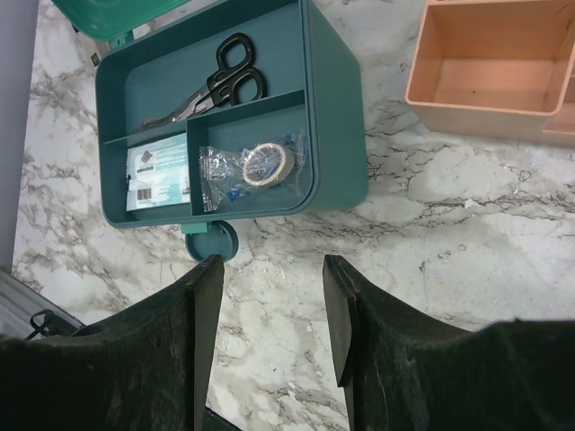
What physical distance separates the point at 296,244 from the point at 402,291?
0.11m

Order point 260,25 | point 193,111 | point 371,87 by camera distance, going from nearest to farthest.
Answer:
point 260,25 < point 193,111 < point 371,87

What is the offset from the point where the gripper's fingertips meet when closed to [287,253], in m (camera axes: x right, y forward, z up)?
(0.005, 0.224, -0.020)

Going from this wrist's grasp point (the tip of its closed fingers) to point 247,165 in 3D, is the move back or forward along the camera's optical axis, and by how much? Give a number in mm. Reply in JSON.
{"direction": "forward", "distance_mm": 104}

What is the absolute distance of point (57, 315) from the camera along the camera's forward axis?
0.59 metres

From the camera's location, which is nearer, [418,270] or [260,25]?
[260,25]

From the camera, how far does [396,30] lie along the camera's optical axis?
12.36 inches

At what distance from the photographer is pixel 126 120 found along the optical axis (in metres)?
0.34

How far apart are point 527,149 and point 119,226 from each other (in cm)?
34.1

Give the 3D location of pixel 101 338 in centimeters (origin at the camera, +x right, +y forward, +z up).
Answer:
(-3.5, 6.5, -2.3)

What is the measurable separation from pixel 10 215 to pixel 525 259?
822 millimetres

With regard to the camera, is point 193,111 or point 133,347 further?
point 193,111

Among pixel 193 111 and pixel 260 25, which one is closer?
pixel 260 25

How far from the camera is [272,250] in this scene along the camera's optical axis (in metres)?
0.38

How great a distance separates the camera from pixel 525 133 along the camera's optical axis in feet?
0.79

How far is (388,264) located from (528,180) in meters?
0.13

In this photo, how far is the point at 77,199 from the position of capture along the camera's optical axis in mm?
557

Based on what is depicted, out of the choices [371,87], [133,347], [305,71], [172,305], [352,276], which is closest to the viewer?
[133,347]

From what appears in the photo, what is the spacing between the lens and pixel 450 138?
0.29 meters

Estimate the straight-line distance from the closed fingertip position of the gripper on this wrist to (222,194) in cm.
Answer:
13.1

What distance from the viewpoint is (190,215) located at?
0.29 metres

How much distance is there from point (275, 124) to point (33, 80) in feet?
1.95

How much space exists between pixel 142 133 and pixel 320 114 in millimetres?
165

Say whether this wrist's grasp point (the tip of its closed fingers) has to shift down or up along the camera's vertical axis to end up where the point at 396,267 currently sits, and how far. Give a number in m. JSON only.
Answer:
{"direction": "down", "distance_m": 0.027}

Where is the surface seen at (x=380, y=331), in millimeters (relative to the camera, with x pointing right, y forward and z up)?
(18, 70, -23)

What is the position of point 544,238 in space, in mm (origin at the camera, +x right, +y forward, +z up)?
(193, 265, -16)

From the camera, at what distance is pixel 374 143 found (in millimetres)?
326
